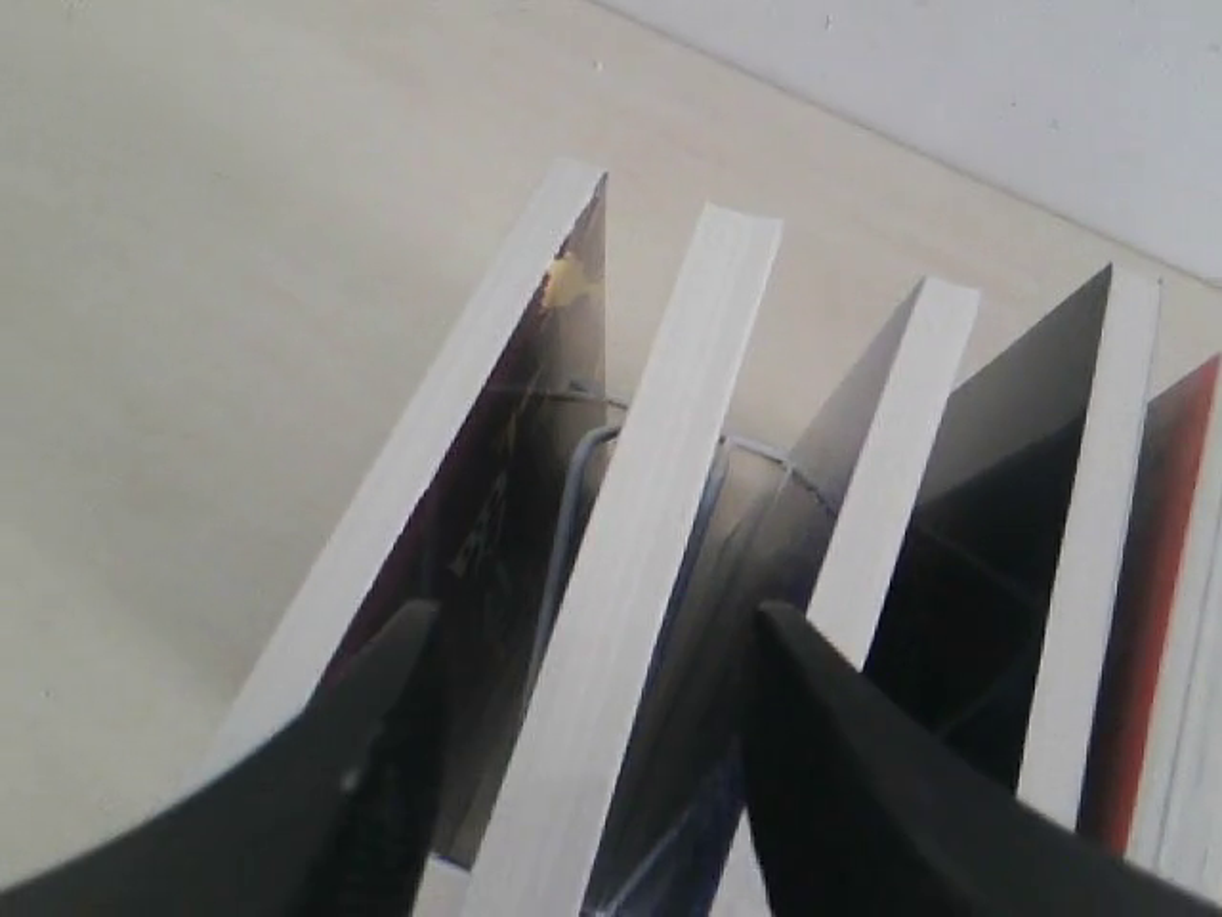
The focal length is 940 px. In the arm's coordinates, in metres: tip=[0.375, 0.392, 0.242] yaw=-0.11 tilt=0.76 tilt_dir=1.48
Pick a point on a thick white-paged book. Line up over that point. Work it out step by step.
Thick white-paged book: pixel (650, 497)
Going straight down, the gripper lands at: (604, 704)
Gap right in the picture ≈ 0.008 m
Gap up in the picture ≈ 0.036 m
Picture right, in the arm's axes = (cos(yaw), sin(yaw)) = (cos(-0.11), sin(-0.11)) = (0.994, -0.110)
Picture up, in the arm's axes = (-sin(yaw), cos(yaw)) = (0.110, 0.994)
Move = gap right × picture right + gap up × picture up = 0.008 × (0.994, -0.110) + 0.036 × (0.110, 0.994) = (0.012, 0.035) m
New position = tip + move = (0.375, 0.392) + (0.012, 0.035) = (0.387, 0.427) m
Distance to move = √(0.012² + 0.035²) = 0.037 m
Lined up to begin with (within 0.02 m)? 0.037 ≥ 0.02, so no
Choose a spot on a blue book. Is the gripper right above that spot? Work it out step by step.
Blue book: pixel (892, 459)
Going straight down, the gripper lands at: (604, 704)
Gap right in the picture ≈ 0.052 m
Gap up in the picture ≈ 0.044 m
Picture right, in the arm's axes = (cos(yaw), sin(yaw)) = (cos(-0.11), sin(-0.11)) = (0.994, -0.110)
Picture up, in the arm's axes = (-sin(yaw), cos(yaw)) = (0.110, 0.994)
Move = gap right × picture right + gap up × picture up = 0.052 × (0.994, -0.110) + 0.044 × (0.110, 0.994) = (0.057, 0.038) m
New position = tip + move = (0.375, 0.392) + (0.057, 0.038) = (0.432, 0.430) m
Distance to move = √(0.057² + 0.038²) = 0.069 m
Lined up (within 0.02 m)? 0.069 ≥ 0.02, so no
